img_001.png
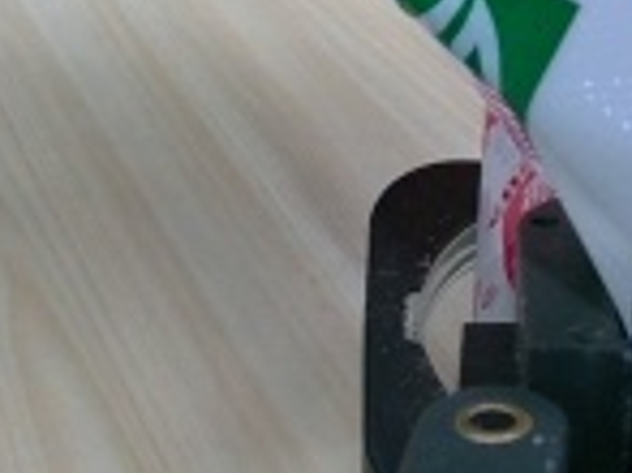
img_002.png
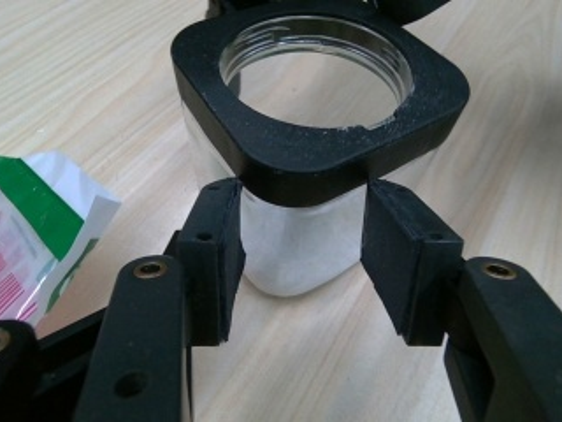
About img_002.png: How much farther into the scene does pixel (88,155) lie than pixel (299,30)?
Taking pixel (299,30) as the reference, pixel (88,155) is farther away by 2.3 in.
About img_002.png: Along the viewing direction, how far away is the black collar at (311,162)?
From where the picture was taken, the black collar at (311,162) is about 3.8 in away.
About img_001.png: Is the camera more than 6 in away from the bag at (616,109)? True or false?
False
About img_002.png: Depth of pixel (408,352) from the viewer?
Pixel (408,352) appears at a camera distance of 5.8 in.
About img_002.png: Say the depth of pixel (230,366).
The distance between the lens and pixel (230,366) is 5.6 in.
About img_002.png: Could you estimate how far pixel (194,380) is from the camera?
The z-distance from the camera to pixel (194,380) is 5.4 in.
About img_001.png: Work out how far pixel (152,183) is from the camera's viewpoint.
Measured from the camera, pixel (152,183) is 11.3 in away.
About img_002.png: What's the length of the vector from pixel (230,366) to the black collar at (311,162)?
Between pixel (230,366) and the black collar at (311,162), the distance is 3.4 in.
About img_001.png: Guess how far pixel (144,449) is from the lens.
Pixel (144,449) sits 8.9 in from the camera.
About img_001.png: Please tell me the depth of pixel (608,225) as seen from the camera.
Pixel (608,225) appears at a camera distance of 3.2 in.
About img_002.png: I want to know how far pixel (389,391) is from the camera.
Relative to the camera, pixel (389,391) sits at a depth of 5.5 in.
